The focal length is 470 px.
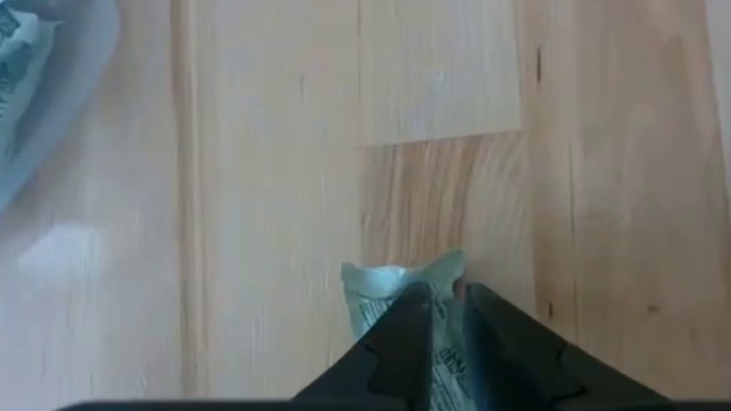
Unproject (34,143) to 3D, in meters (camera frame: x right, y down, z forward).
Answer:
(-0.106, -0.020, 0.160)

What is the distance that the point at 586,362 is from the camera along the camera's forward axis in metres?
0.07

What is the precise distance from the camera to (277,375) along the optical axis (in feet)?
0.42

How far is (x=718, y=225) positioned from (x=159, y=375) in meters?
0.15

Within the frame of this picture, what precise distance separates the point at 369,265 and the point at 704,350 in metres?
0.08

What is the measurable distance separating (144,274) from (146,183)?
0.03 meters

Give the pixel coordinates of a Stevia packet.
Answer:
(398, 282)

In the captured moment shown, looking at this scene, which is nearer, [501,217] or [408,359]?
[408,359]

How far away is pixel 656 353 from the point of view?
9.8 cm

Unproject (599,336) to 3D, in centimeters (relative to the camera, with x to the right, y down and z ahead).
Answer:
(5.4, 3.0, 10.2)

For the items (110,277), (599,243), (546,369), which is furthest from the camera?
(110,277)

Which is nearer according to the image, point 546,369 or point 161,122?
point 546,369

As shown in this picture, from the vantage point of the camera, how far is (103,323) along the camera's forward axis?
0.485 feet

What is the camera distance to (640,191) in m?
0.10

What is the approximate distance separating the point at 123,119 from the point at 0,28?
40 millimetres

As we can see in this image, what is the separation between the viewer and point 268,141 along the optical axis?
0.14 metres

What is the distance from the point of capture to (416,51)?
0.12 meters

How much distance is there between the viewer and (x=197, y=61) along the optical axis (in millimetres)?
147
